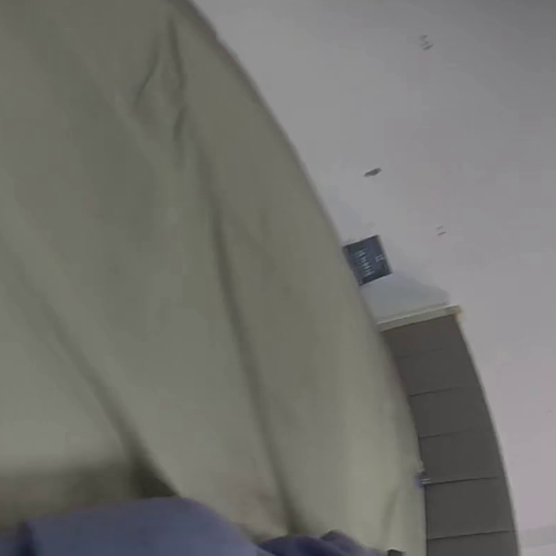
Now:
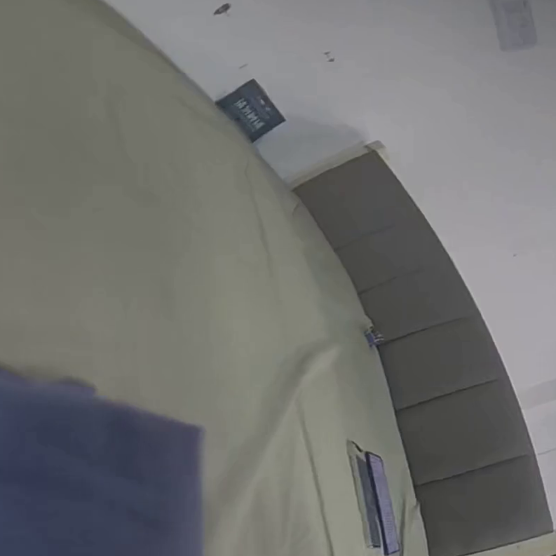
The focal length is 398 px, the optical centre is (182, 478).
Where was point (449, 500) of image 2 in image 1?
out of view
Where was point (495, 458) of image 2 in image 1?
out of view
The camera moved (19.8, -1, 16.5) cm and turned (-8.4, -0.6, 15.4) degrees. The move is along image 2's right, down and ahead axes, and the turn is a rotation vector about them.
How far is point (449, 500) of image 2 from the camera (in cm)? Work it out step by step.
Match in image 1: out of view, so can't triangulate
Estimated depth ≈ 59.5 cm
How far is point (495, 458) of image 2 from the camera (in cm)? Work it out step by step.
Match in image 1: out of view, so can't triangulate
Estimated depth ≈ 55.4 cm
